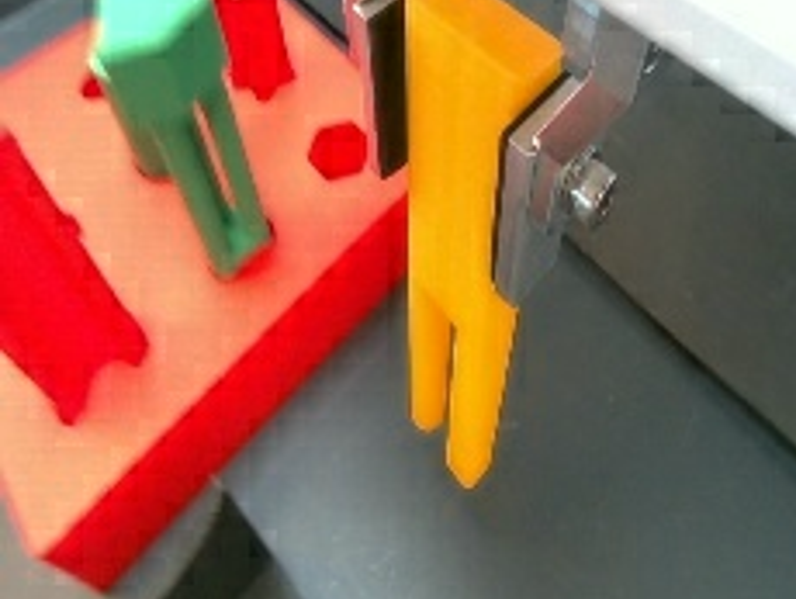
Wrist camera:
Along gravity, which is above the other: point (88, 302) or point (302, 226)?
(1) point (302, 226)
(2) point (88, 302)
2
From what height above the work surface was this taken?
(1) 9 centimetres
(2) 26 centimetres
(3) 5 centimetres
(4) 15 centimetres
2
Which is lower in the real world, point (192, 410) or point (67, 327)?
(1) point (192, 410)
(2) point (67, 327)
1
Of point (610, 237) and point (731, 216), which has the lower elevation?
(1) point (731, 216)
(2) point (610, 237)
2
